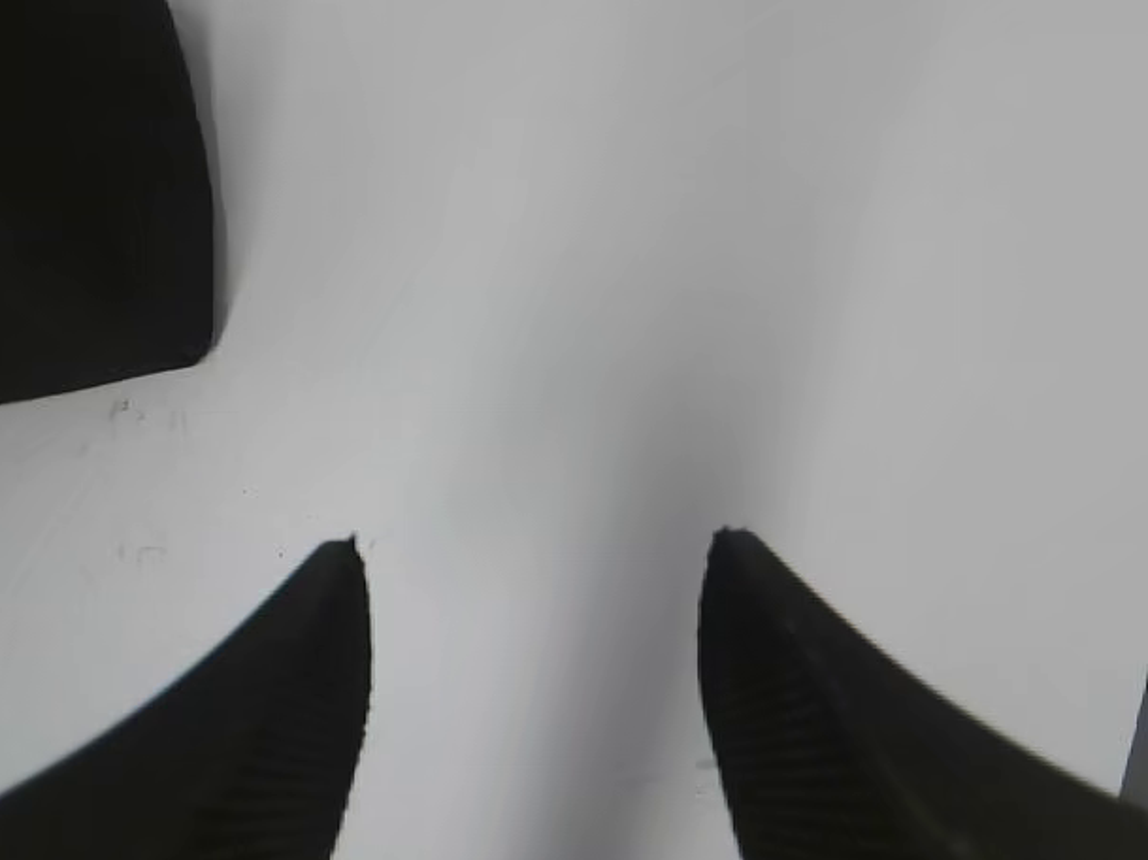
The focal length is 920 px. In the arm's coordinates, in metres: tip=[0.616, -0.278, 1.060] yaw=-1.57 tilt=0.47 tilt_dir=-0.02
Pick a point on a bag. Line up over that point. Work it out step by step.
Bag: at (65, 187)
Going straight down, the gripper lands at: (520, 504)
Error right in the image: about -0.142 m
Error up in the image: about 0.105 m
Image right, in the arm's axes = (cos(yaw), sin(yaw)) = (cos(-1.57), sin(-1.57)) = (0.001, -1.000)
Image up, in the arm's axes = (-sin(yaw), cos(yaw)) = (1.000, 0.001)
Move = error right * image right + error up * image up = -0.142 * (0.001, -1.000) + 0.105 * (1.000, 0.001) = (0.105, 0.142) m
Goal = tip + move = (0.616, -0.278) + (0.105, 0.142) = (0.721, -0.136) m
Distance to move = sqrt(0.105^2 + 0.142^2) = 0.177 m
Lined up already (within 0.02 m)? 0.177 >= 0.02, so no
